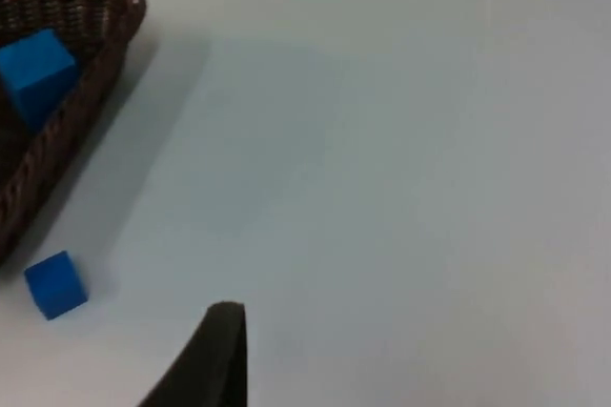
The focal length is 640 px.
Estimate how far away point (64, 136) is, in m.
0.465
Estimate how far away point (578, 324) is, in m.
0.408
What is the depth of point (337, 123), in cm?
53.0
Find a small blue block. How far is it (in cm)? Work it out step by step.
Pixel: (55, 284)
Edges: (43, 259), (68, 310)
Apparent size = √((68 − 43)² + (310 − 259)²) = 57 px
Physical size ≈ 3.8 cm
Distance from the camera = focal length × physical size / apparent size = 640 × 3.8 / 57 = 42.7 cm
